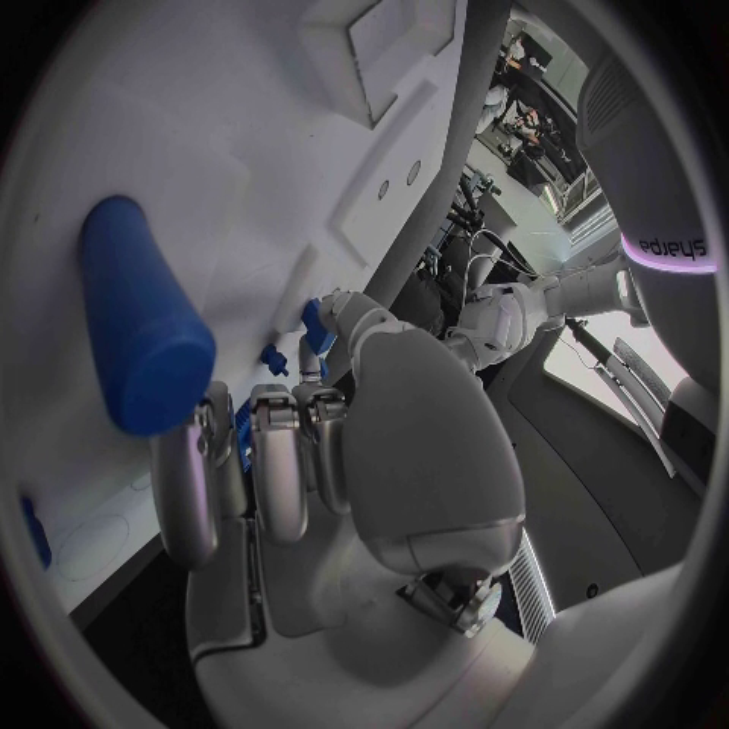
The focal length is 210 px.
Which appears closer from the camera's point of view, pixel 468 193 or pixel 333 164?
pixel 333 164

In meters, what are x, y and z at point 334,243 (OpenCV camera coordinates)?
(-0.016, -0.067, 0.132)

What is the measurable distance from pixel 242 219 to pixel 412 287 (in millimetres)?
1323

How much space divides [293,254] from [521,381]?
9.779ft

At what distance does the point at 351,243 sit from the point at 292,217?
63 mm

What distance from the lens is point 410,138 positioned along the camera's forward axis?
4.16 inches

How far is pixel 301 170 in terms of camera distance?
0.069m

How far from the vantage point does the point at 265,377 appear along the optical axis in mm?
155

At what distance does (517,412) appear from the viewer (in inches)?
79.31

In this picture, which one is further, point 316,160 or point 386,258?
point 386,258

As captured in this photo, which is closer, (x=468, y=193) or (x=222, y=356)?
(x=222, y=356)

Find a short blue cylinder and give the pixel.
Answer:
(137, 312)

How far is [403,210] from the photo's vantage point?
7.62 inches

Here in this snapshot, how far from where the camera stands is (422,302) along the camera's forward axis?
1.297 m

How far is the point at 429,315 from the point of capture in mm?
1324

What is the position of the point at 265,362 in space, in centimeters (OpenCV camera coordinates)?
(-6.6, -0.1, 13.6)

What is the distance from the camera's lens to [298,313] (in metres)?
0.132

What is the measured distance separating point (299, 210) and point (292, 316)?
0.056 m
